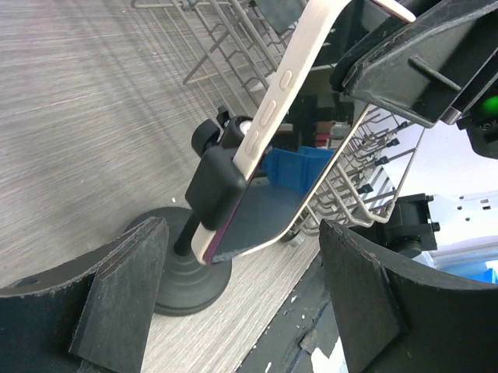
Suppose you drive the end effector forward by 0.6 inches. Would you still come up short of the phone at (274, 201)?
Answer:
yes
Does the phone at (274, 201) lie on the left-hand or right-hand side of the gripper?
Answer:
right
